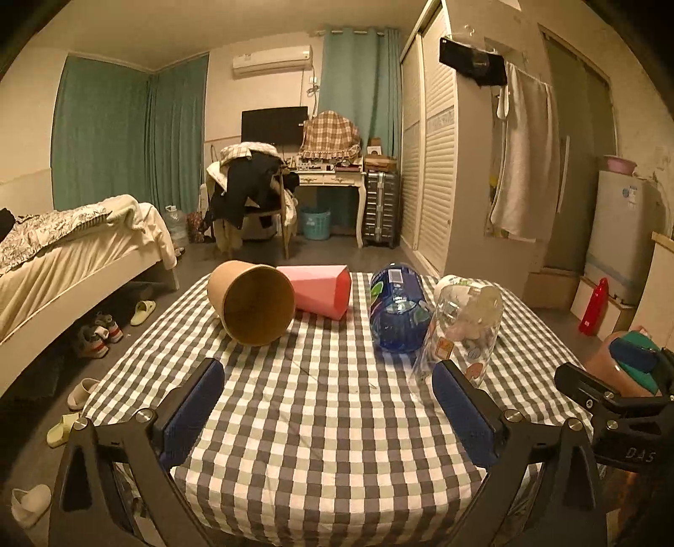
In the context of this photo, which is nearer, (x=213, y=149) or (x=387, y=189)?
(x=387, y=189)

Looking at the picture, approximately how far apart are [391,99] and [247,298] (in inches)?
108.96

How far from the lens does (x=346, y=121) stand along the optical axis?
7.278ft

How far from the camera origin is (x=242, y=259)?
6.674 feet

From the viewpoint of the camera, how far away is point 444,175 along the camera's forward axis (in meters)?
1.335

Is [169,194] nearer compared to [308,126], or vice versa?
[308,126]

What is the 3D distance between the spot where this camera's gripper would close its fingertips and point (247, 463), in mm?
103

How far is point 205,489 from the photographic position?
0.387 feet

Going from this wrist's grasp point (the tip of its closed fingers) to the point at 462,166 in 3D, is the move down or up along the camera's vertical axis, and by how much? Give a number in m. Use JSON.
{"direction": "up", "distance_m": 0.622}

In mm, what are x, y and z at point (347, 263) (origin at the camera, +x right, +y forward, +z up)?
(155, 2021, 194)

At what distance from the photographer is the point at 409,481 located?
13.2 cm

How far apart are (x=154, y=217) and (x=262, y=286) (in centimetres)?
135.4

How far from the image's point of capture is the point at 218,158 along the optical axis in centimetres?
255.4

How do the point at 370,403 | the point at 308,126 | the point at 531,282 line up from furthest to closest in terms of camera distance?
the point at 308,126 > the point at 531,282 > the point at 370,403

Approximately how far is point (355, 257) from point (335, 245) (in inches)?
14.05

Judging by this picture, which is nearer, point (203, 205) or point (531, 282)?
point (531, 282)

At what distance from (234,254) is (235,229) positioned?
0.223 meters

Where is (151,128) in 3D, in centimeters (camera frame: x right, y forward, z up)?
(-232.2, 233.3, 210.7)

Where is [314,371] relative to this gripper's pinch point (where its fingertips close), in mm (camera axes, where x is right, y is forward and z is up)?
(-13, 110, -46)

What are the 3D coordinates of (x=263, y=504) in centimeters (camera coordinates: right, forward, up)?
(-4.1, 11.7, -13.6)

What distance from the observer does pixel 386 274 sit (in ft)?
0.992

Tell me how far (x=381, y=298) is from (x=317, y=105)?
2.758 metres

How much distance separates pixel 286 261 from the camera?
2.022 m

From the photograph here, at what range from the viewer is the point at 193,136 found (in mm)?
2465

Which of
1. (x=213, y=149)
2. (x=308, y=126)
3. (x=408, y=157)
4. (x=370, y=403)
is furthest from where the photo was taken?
(x=213, y=149)

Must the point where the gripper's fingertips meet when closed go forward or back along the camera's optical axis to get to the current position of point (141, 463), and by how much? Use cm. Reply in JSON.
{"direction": "back", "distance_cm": 8.9}

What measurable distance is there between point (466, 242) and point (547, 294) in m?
0.825
